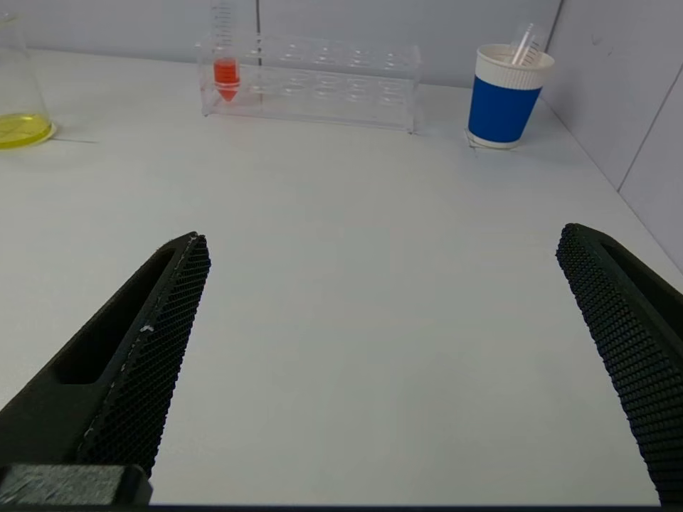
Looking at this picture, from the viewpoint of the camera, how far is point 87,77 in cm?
58.6

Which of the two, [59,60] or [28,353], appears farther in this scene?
[59,60]

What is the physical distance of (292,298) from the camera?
11.87 inches

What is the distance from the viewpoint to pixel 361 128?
0.520m

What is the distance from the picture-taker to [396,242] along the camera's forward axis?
1.173ft

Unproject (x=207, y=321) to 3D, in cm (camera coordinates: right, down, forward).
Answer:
(-8.1, 3.9, 28.1)

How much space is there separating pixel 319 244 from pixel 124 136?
0.842ft

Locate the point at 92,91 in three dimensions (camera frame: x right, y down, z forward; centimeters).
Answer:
(-29.6, -19.5, 55.3)

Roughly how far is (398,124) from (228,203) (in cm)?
24.1

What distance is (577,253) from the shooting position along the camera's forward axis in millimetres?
113

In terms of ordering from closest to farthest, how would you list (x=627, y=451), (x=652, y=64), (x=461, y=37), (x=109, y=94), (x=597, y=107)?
(x=627, y=451)
(x=652, y=64)
(x=597, y=107)
(x=109, y=94)
(x=461, y=37)

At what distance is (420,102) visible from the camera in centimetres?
59.5

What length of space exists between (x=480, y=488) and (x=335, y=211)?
0.775 ft

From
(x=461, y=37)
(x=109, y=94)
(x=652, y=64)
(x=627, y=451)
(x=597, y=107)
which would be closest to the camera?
(x=627, y=451)

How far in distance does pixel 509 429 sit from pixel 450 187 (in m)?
0.248

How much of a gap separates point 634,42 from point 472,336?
356mm

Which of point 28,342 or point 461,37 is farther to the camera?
point 461,37

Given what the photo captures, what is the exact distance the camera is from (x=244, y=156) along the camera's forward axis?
17.59 inches

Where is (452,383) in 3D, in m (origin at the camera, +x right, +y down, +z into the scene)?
(0.062, 0.071, 0.256)

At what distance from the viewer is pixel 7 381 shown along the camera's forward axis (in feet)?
0.782

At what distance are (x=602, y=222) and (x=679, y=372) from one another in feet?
1.222

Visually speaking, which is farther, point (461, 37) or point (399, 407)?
point (461, 37)

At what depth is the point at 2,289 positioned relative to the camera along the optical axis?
0.290 meters
